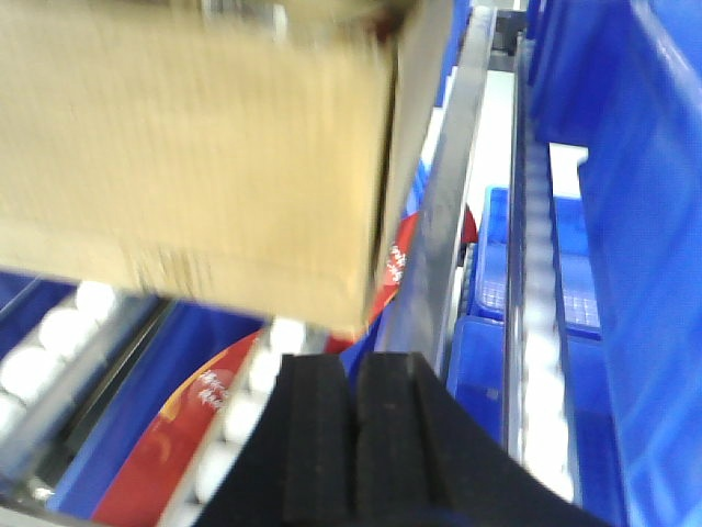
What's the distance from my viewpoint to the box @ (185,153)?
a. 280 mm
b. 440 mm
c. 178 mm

a. 280 mm

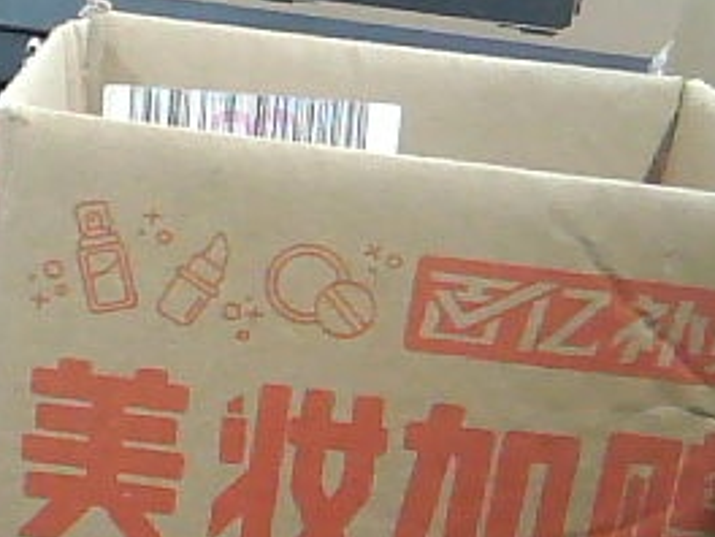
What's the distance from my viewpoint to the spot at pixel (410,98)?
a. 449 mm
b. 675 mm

a. 449 mm

